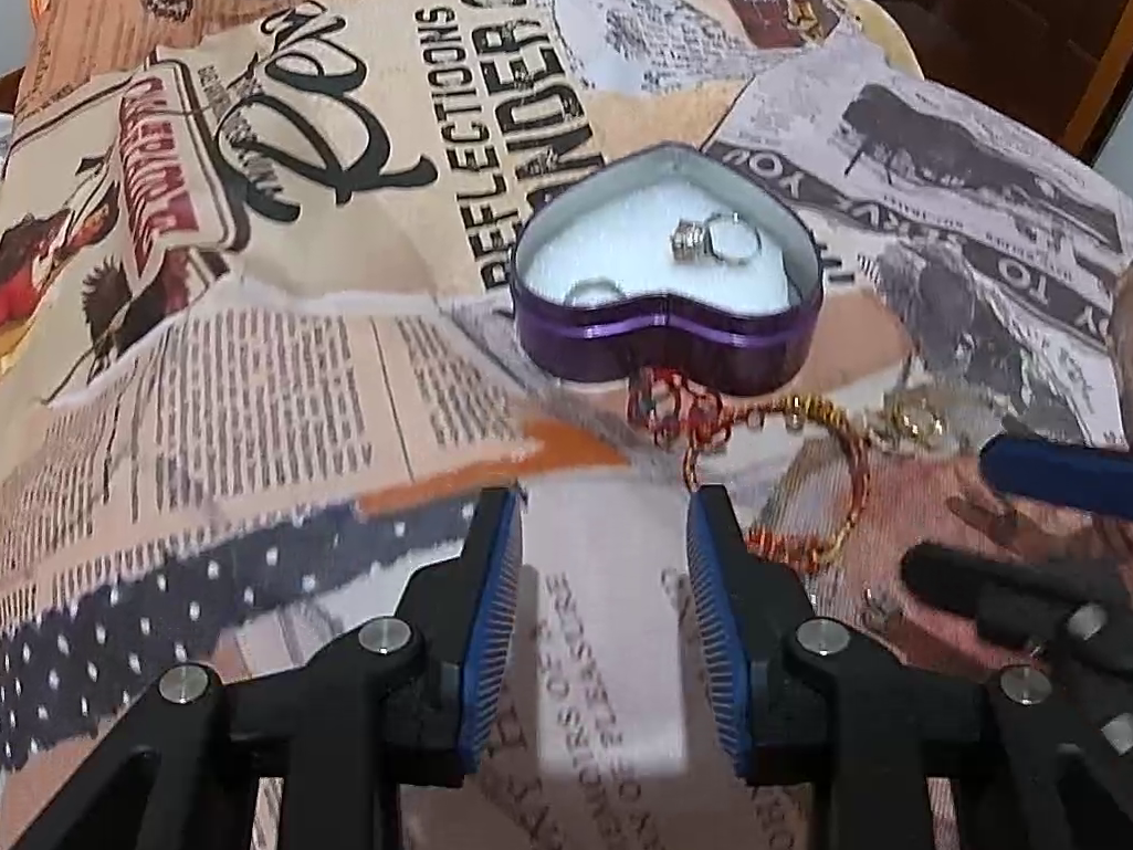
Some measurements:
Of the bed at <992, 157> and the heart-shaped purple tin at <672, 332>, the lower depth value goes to the heart-shaped purple tin.
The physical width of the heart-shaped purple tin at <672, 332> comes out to 10 centimetres.
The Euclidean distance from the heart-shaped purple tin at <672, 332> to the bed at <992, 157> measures 25 centimetres.
